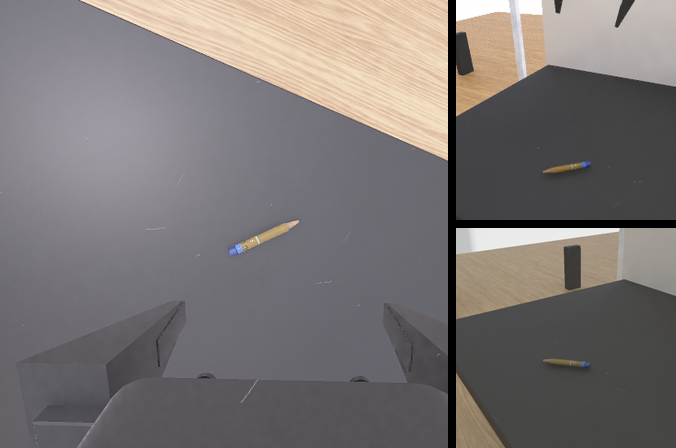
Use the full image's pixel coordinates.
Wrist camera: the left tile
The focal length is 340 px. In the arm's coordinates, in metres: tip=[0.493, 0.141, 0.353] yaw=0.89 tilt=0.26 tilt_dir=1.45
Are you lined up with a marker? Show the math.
Marker: at (261, 238)
Spot straight below the gripper: (233, 236)
Error right in the picture: about 0.035 m
Error up in the picture: about -0.002 m
Picture right, in the arm's axes = (cos(yaw), sin(yaw)) = (cos(0.89), sin(0.89)) = (0.629, 0.777)
Picture up, in the arm's axes = (-sin(yaw), cos(yaw)) = (-0.777, 0.629)
Move = error right * picture right + error up * picture up = 0.035 * (0.629, 0.777) + (-0.002) * (-0.777, 0.629) = (0.024, 0.026) m
New position = tip + move = (0.493, 0.141) + (0.024, 0.026) = (0.517, 0.167) m
Length of the move = sqrt(0.024^2 + 0.026^2) = 0.035 m
Lined up (within 0.02 m)? 0.035 >= 0.02, so no
